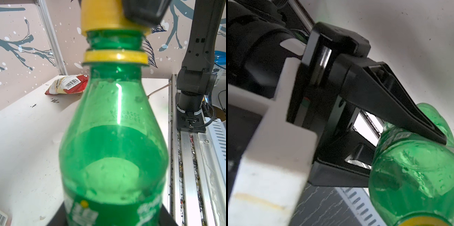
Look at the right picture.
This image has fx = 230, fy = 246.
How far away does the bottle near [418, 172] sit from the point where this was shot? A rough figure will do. The bottle near [418, 172] sits about 119 mm away.
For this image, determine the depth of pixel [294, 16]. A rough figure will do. Depth: 437 mm.
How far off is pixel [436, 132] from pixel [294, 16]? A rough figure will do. That's roughly 350 mm.
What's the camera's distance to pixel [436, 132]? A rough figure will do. Close to 149 mm.
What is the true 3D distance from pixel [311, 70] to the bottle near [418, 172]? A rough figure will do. Around 86 mm, point to point.
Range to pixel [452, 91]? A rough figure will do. Roughly 315 mm.
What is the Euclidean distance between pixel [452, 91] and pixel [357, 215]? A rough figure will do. Estimated: 249 mm.
